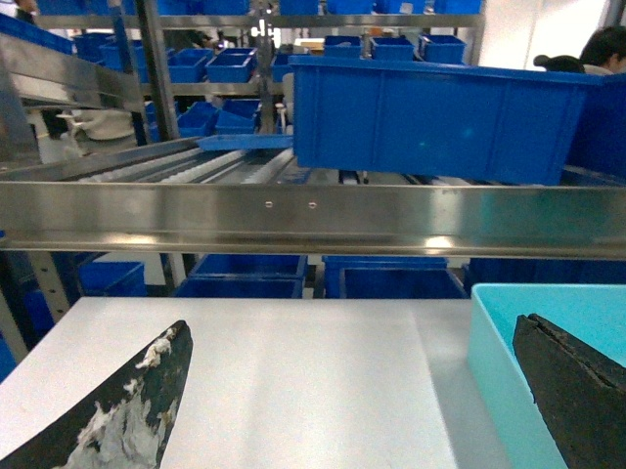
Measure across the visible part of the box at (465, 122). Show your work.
Real size ≈ 43.5 cm
Edges: (294, 109), (574, 131)
Size in pixels = √((574 − 294)² + (131 − 109)²) = 281 px
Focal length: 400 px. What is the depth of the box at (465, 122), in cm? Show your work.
Distance = focal length × real size / size in pixels = 400 × 43.5 / 281 = 61.9 cm
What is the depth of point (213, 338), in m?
0.517
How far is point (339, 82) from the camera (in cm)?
60.9
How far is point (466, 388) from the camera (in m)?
0.439
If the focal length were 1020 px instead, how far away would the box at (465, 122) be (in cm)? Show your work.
Distance = focal length × real size / size in pixels = 1020 × 43.5 / 281 = 157.9 cm
